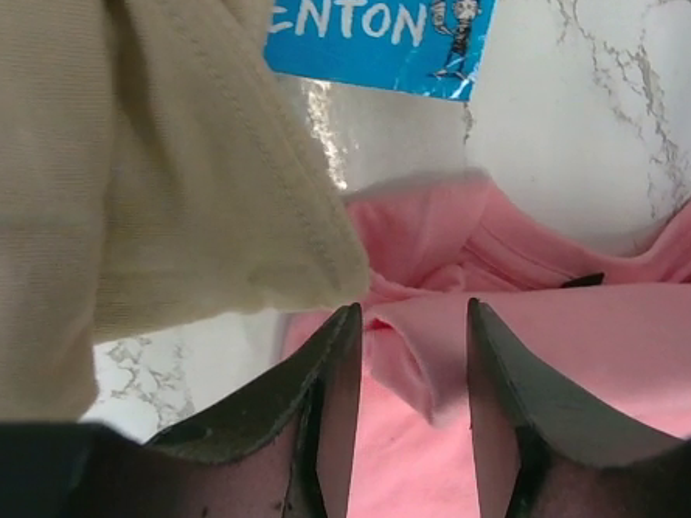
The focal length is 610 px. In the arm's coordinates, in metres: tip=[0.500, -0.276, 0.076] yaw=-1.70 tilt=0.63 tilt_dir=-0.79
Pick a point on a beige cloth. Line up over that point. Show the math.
Beige cloth: pixel (118, 177)
Spot straight below the gripper: (406, 311)
Error right in the image ≈ -0.059 m
Error up in the image ≈ 0.041 m
Image right, in the arm's axes = (cos(yaw), sin(yaw)) = (cos(-1.70), sin(-1.70)) = (-0.129, -0.992)
Image up, in the arm's axes = (-sin(yaw), cos(yaw)) = (0.992, -0.129)
Move = error right × image right + error up × image up = -0.059 × (-0.129, -0.992) + 0.041 × (0.992, -0.129) = (0.048, 0.053) m
Goal = tip + move = (0.500, -0.276) + (0.048, 0.053) = (0.548, -0.223) m
Distance to move = √(0.048² + 0.053²) = 0.072 m
Lined up already (within 0.02 m)? 0.072 ≥ 0.02, so no
